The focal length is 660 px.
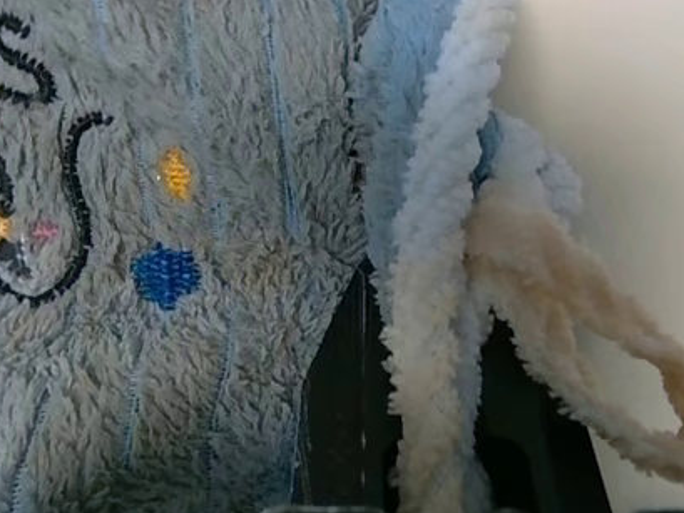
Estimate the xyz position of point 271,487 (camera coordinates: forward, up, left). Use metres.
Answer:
(0.114, -0.039, 0.012)

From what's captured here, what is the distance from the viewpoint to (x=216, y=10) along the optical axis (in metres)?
0.109

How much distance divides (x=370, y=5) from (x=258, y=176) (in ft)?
0.116

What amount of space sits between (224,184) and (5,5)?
46 mm

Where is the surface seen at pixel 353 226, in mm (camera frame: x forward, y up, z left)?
(112, 5, -2)

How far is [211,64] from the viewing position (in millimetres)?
108

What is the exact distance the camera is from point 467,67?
9.3 cm

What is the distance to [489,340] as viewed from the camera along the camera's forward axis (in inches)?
3.47

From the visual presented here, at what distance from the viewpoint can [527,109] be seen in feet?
0.403

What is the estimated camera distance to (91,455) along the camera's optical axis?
0.107 metres

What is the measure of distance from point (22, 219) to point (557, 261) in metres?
0.083

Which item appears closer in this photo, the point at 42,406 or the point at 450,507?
the point at 450,507

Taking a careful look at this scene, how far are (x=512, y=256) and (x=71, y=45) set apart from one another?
0.078 m

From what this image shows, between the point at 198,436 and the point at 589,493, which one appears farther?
the point at 198,436

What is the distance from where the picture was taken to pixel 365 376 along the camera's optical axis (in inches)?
3.37

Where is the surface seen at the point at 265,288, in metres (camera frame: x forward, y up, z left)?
(0.112, -0.005, 0.013)

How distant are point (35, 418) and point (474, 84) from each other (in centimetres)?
8.4

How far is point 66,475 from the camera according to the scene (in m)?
0.106

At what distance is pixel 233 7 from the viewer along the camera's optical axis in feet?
0.360

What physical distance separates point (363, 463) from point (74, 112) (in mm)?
73

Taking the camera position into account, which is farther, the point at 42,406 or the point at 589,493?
the point at 42,406
